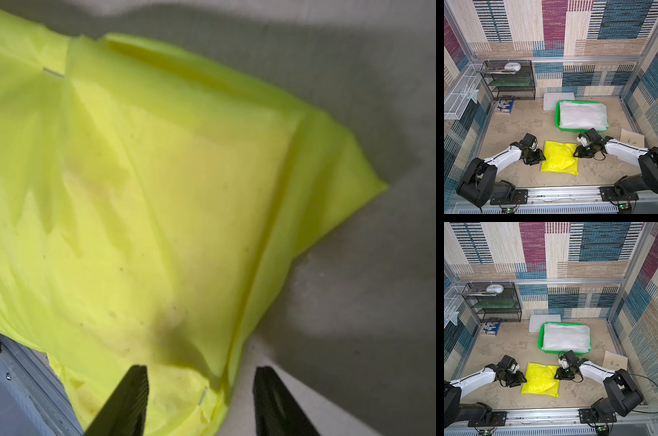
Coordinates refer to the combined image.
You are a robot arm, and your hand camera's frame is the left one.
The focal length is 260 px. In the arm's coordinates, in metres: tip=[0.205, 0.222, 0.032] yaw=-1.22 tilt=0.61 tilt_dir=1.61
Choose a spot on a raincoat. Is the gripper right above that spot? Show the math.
Raincoat: at (134, 195)
Going straight down, the gripper lands at: (216, 367)
Error right in the picture ≈ -0.024 m
Error up in the picture ≈ 0.063 m
Picture right, in the arm's axes = (cos(yaw), sin(yaw)) = (cos(-1.22), sin(-1.22)) = (0.344, -0.939)
Picture up, in the arm's axes = (-sin(yaw), cos(yaw)) = (0.939, 0.344)
Move = error right × picture right + error up × picture up = -0.024 × (0.344, -0.939) + 0.063 × (0.939, 0.344) = (0.051, 0.044) m
Goal = tip + move = (0.205, 0.222) + (0.051, 0.044) = (0.256, 0.266) m
Distance to move = √(0.051² + 0.044²) = 0.067 m
Lined up (within 0.02 m)? 0.067 ≥ 0.02, so no
